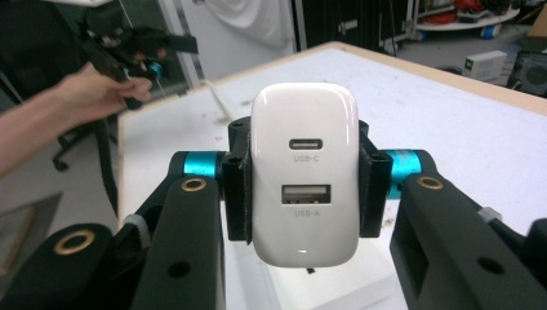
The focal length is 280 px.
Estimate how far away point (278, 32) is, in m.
1.843
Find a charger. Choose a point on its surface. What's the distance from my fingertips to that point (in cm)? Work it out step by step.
Where the fingertips would meet: at (295, 170), depth ≈ 11.2 cm
Charger: at (305, 118), depth ≈ 8.9 cm
Forward = object depth - fingertip depth = 8.9 - 11.2 = -2.3 cm
Right of the fingertips ≈ 0.1 cm
Down from the fingertips ≈ -1.8 cm
Distance = sqrt(forward^2 + right^2 + down^2) = sqrt((-2.3)^2 + 0.1^2 + (-1.8)^2) = 2.9 cm
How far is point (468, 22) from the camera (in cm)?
227.5
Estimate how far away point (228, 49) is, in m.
1.900
